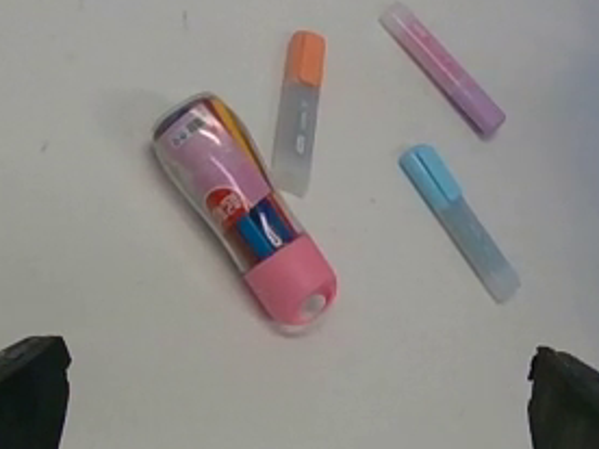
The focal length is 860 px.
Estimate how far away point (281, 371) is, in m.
0.465
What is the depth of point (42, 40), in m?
0.465
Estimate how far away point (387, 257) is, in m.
0.534
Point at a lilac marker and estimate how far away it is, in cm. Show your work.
Position in the image: (422, 44)
Edge pixels: (388, 8), (495, 127)
Size in pixels = √((495 - 388)² + (127 - 8)²) = 160 px
Actual size ≈ 11.7 cm
Depth = focal length · actual size / size in pixels = 860 · 11.7 / 160 = 62.9 cm
